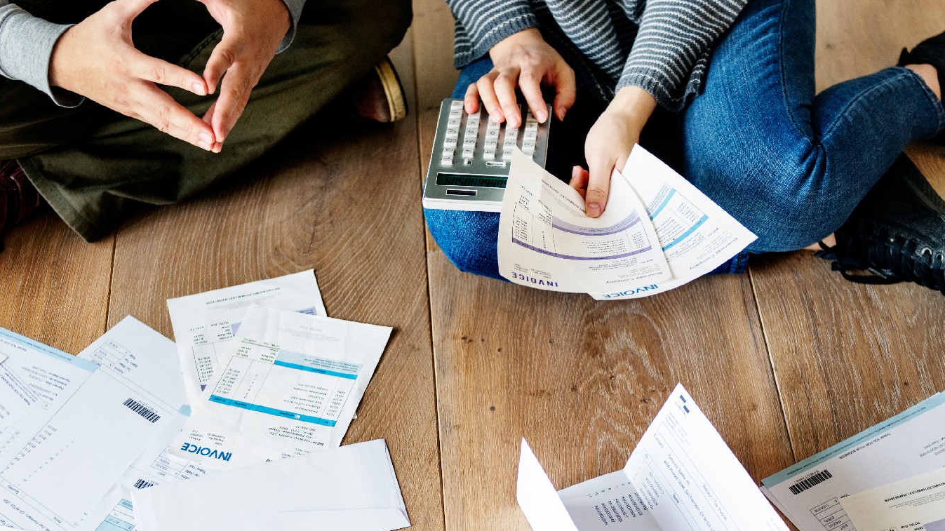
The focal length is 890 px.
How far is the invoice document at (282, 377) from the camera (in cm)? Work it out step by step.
Opposite edges: (172, 452), (391, 328)
True size ~ 29.5 cm
Size in the image = sqrt((391 - 172)**2 + (452 - 328)**2) = 252 px
Depth = focal length * true size / size in the image = 890 * 29.5 / 252 = 104.2 cm
